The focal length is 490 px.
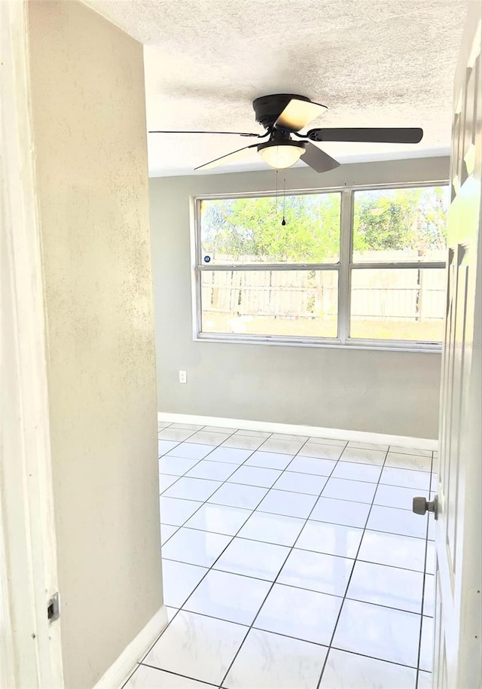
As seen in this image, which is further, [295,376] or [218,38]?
[295,376]

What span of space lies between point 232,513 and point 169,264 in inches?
100

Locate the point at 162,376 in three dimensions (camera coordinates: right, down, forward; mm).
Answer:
(-789, 325, 4891)

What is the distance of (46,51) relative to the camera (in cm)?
133

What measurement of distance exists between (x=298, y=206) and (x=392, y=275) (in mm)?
1011

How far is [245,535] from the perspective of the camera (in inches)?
109

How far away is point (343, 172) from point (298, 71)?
2.06 meters

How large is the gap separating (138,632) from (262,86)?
240cm

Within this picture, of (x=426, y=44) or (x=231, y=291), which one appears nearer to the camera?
(x=426, y=44)

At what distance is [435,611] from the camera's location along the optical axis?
134cm

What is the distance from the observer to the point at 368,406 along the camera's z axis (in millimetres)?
4223

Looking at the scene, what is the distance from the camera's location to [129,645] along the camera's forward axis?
1846 mm

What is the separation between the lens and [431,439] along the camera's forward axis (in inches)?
161

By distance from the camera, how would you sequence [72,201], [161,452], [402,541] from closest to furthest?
[72,201] < [402,541] < [161,452]

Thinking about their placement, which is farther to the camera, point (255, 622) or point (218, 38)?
point (255, 622)

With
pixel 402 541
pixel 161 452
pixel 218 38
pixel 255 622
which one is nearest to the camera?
pixel 218 38

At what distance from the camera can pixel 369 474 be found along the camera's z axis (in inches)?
142

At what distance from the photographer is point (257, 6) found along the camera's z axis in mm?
1522

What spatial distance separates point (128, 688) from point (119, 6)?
7.49 ft

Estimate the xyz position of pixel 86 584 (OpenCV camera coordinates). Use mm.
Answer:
(-503, 785, 1595)

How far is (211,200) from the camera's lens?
4.55 m

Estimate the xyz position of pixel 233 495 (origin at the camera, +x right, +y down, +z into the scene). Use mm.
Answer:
(-53, 1018, 3281)

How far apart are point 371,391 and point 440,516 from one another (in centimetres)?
312
